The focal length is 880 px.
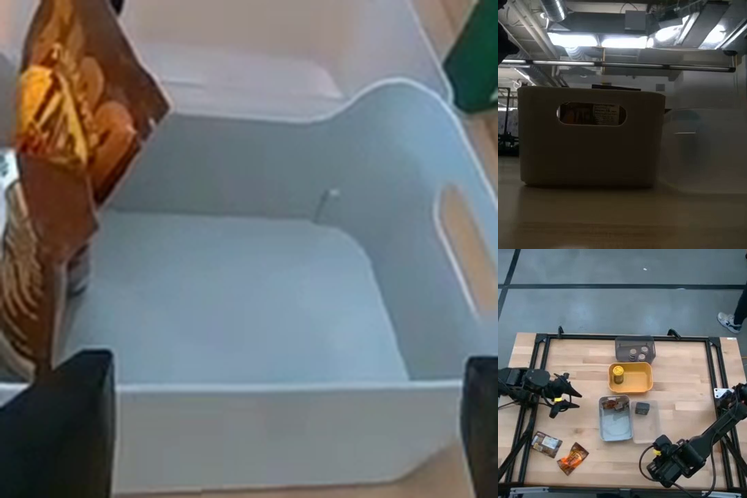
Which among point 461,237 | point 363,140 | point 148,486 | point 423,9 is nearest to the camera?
point 148,486

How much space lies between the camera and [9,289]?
24.1 centimetres

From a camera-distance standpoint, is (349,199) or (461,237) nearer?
(461,237)

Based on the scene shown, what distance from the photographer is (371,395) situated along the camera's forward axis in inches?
9.96

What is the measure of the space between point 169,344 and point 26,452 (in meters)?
0.263

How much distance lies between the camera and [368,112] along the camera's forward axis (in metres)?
0.359

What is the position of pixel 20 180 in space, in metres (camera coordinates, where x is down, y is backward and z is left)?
(-0.018, -0.224, 0.059)

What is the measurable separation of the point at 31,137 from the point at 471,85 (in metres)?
0.271

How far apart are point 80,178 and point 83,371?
13.4 cm

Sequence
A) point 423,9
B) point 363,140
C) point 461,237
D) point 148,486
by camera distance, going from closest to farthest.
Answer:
point 148,486
point 461,237
point 363,140
point 423,9

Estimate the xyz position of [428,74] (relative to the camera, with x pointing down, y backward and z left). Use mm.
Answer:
(-78, -400, -79)

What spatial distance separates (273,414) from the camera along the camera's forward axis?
0.833 feet

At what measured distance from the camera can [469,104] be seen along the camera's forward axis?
19.32 inches

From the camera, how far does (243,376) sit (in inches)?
13.27

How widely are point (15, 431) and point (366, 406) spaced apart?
0.625 ft

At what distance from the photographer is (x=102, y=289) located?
344mm

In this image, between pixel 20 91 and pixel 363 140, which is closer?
pixel 20 91

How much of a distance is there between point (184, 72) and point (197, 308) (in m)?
0.151

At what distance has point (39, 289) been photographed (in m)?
0.223

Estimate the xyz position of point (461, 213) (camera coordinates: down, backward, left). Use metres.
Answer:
(-0.013, -0.333, -0.078)

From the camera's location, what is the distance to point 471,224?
0.328 m

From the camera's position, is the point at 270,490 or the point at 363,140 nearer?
the point at 270,490

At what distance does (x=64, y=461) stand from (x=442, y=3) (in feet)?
1.761
